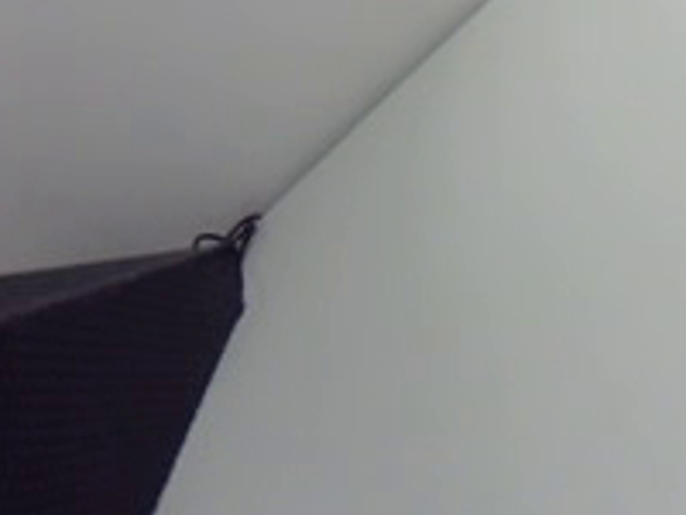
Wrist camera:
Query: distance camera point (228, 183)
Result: ~87.8 cm.
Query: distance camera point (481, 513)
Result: ~32.3 cm.
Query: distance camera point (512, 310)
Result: ~39.6 cm.
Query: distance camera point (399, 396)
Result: ~43.3 cm.
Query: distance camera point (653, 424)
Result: ~27.4 cm.
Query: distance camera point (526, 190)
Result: ~45.5 cm.
